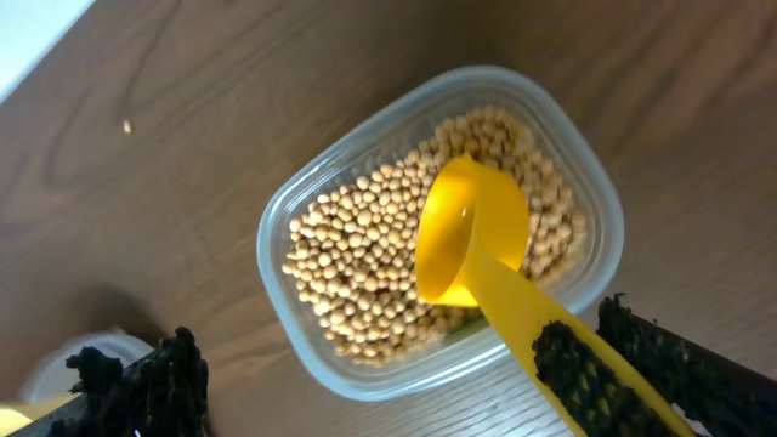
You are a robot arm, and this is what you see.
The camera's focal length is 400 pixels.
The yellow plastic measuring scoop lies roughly 0.092 meters from the fingertips.
